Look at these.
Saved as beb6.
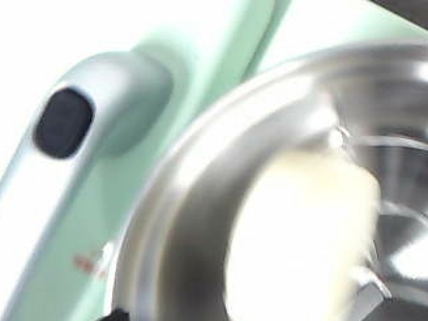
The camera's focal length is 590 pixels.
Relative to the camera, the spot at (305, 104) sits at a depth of 162 mm.
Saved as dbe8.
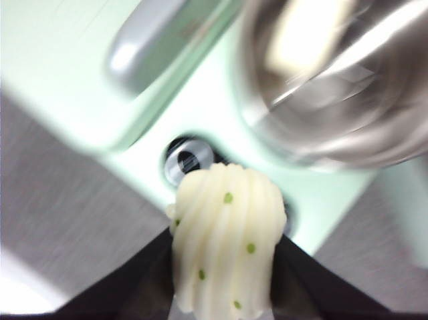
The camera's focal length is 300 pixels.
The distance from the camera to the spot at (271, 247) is 98 mm.
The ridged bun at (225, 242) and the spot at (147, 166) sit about 183 mm from each other.
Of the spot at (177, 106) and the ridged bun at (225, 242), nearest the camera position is the ridged bun at (225, 242).
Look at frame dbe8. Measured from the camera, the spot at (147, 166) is 261 mm away.
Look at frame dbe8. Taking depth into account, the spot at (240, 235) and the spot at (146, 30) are 152 mm apart.
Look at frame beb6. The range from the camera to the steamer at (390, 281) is 195 mm.
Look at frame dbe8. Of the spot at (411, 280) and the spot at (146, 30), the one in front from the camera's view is the spot at (146, 30).
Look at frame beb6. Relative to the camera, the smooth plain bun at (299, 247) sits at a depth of 173 mm.
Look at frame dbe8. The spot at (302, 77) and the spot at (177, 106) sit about 107 mm from each other.
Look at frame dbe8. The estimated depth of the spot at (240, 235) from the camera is 92 mm.
